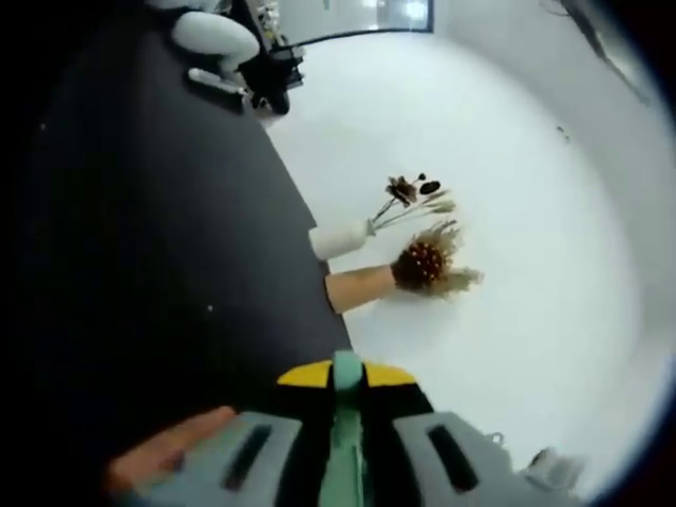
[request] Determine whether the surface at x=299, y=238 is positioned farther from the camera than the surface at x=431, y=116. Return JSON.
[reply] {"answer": false}
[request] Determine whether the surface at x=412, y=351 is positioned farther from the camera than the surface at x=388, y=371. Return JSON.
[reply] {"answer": true}
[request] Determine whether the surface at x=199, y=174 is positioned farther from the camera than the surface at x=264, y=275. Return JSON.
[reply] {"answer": false}
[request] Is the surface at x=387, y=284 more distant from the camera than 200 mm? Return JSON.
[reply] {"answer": true}
